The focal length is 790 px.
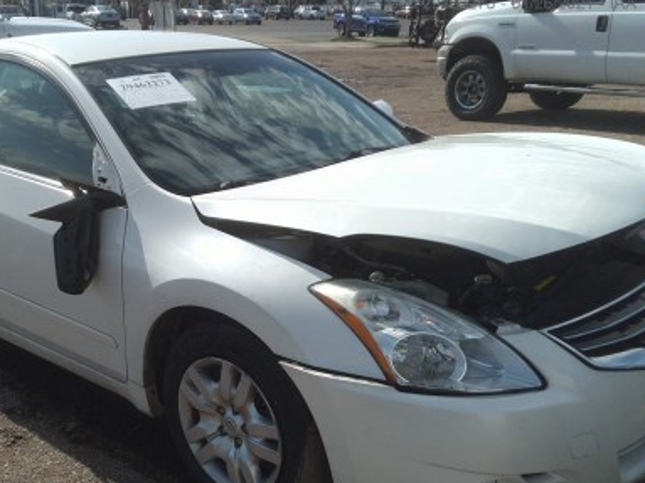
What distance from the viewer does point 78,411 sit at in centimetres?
350

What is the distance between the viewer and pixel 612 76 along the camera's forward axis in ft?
35.4

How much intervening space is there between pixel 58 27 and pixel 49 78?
361 inches

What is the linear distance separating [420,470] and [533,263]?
0.73 meters

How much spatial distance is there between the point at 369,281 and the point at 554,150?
1241mm

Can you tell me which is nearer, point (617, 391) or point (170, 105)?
point (617, 391)

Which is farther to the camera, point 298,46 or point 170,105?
point 298,46

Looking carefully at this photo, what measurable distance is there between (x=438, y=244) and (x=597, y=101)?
13141mm

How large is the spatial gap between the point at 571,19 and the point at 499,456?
9.89 metres

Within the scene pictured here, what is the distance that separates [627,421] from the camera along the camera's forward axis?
237 centimetres

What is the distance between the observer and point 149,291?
107 inches

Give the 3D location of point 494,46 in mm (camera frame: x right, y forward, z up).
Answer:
(2416, 11869, 2768)

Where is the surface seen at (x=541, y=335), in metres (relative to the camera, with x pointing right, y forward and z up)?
(0.63, 2.35, -0.27)

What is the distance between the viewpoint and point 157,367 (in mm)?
2885

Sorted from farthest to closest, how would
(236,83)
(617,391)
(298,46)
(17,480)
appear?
(298,46) → (236,83) → (17,480) → (617,391)

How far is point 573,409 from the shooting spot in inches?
88.3

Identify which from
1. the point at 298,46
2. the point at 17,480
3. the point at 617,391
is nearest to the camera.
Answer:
the point at 617,391

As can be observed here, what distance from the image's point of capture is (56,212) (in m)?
2.83

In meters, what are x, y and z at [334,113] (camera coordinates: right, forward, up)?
(0.05, 3.81, 0.60)

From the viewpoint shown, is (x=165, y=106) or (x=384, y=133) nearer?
(x=165, y=106)

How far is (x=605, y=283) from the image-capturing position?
108 inches

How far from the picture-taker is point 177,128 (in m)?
3.15

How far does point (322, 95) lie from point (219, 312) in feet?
5.59
